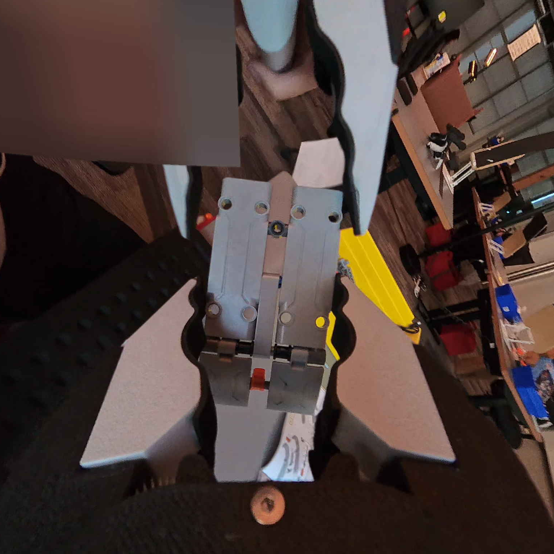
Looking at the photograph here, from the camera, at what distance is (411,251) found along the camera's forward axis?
3.413 m

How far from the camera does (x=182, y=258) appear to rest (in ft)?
1.222

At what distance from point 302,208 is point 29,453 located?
0.122 meters

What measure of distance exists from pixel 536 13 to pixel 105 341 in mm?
7774

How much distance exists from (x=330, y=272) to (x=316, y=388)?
2.15 inches

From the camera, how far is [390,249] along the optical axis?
313.2cm

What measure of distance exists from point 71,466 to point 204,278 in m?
0.334

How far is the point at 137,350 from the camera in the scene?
0.285ft

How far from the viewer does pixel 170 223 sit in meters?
1.252

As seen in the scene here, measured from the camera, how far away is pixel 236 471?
0.338 metres

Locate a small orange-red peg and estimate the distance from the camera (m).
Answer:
(258, 379), 0.135 m

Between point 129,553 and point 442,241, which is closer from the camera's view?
point 129,553

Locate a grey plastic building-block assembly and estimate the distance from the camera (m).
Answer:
(269, 304), 0.130 m

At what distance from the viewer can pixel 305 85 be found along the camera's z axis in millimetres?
183

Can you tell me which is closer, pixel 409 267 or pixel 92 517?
pixel 92 517

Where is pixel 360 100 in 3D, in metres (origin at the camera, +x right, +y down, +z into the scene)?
(0.034, -0.069, 0.123)

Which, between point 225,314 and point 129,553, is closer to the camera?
point 129,553

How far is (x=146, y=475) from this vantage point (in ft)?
0.191

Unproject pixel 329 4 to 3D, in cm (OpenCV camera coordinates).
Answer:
(2.0, -10.0, 11.9)
